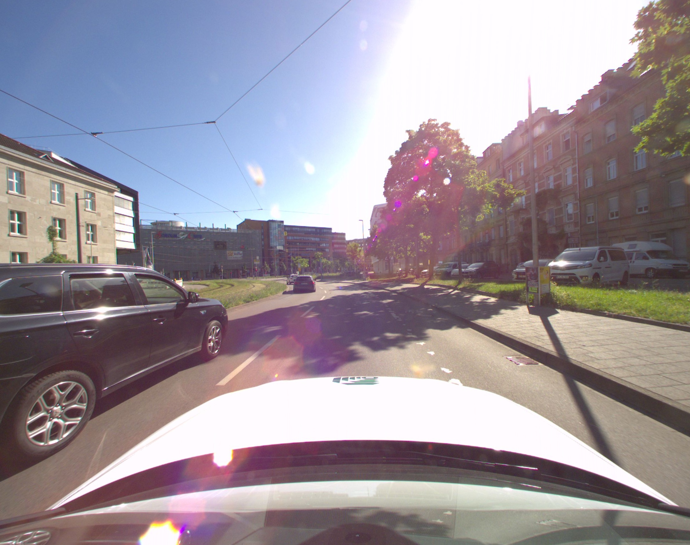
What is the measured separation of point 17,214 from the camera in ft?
81.5

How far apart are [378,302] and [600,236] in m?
25.1

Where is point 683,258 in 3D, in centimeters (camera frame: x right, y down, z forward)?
(2117, -85, 1696)

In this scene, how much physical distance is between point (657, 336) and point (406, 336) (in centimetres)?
431

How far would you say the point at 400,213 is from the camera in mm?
20204

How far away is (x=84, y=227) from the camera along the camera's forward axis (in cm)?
3044

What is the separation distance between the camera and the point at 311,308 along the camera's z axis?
11870 mm

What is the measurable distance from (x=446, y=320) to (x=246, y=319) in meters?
6.31

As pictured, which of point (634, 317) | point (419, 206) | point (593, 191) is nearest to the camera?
point (634, 317)

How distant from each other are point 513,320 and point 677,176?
78.6ft

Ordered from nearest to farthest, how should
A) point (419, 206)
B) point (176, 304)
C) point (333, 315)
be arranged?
point (176, 304)
point (333, 315)
point (419, 206)

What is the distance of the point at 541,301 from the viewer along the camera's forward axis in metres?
8.80

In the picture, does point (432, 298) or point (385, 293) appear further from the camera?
point (385, 293)

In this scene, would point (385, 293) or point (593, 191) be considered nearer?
point (385, 293)

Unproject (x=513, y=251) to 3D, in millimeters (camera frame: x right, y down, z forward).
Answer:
(24424, -3008, 39874)

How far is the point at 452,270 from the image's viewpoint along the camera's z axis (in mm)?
28916

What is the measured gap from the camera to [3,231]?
23.8 metres

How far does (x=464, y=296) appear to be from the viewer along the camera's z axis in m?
12.6

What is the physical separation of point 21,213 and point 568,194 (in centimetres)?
5232

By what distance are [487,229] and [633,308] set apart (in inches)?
1751

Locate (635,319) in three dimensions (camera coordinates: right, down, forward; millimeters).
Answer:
(6191, 998, 5805)

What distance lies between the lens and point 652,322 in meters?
5.53

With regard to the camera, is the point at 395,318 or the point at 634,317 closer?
the point at 634,317
